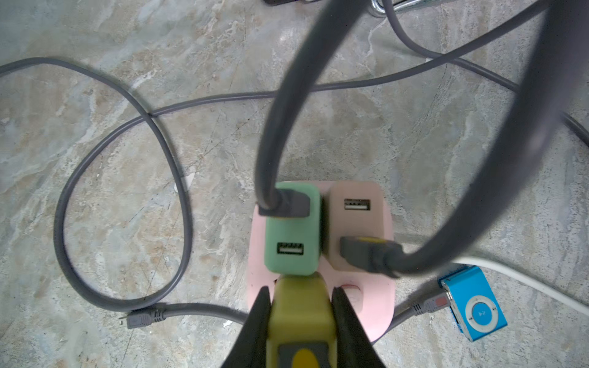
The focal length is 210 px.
**Question:** From the camera's point of view, which is nearer: the yellow-green charger @ (x=300, y=322) or the mint-green charger @ (x=302, y=235)?
**Answer:** the yellow-green charger

**Question:** If I drew a straight line from the yellow-green charger @ (x=300, y=322) to the spot at pixel (x=544, y=169), how long would it be in inches?
**Answer:** roughly 9.5 inches

**Question:** So how far away from us is the beige charger @ (x=353, y=223) in this picture in inches?
**Answer:** roughly 3.8 inches

**Question:** Which one is more distant from the lens: the spot at pixel (x=438, y=12) or the spot at pixel (x=165, y=279)?
**Answer:** the spot at pixel (x=438, y=12)

